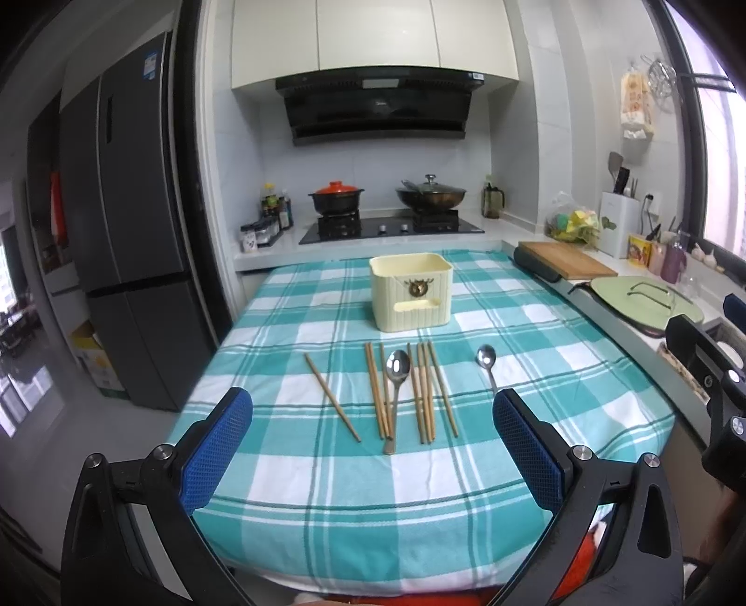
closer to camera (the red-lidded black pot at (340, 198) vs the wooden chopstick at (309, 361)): the wooden chopstick
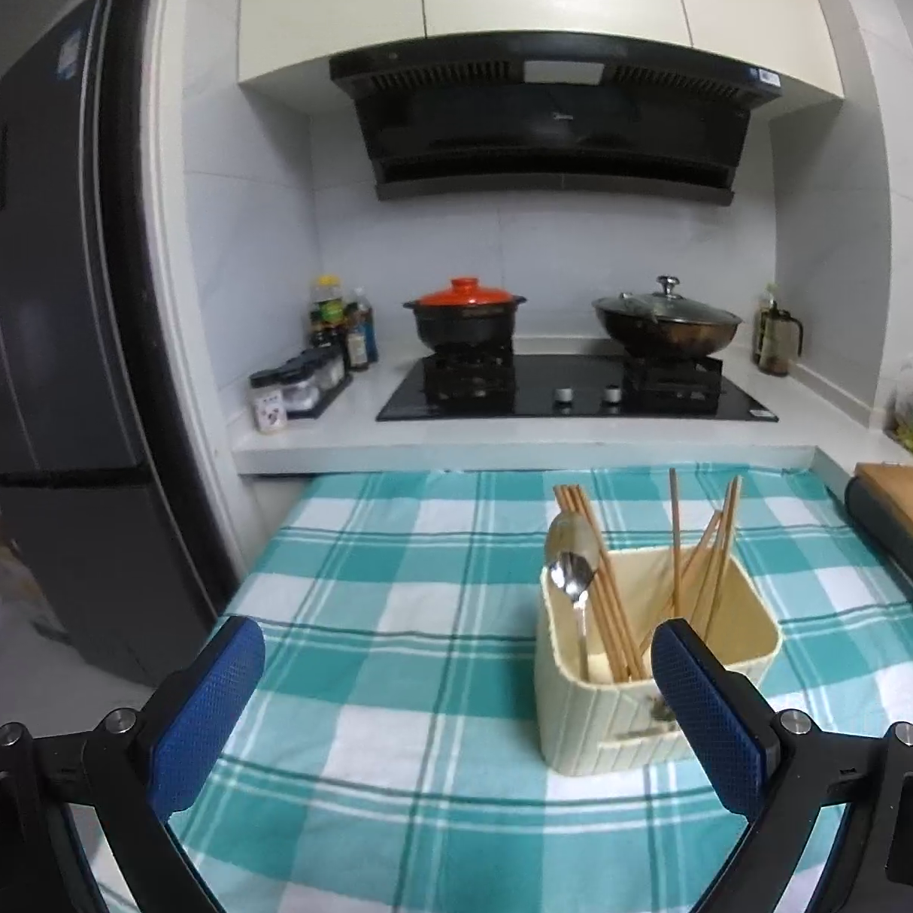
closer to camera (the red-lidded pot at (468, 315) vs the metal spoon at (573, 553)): the metal spoon
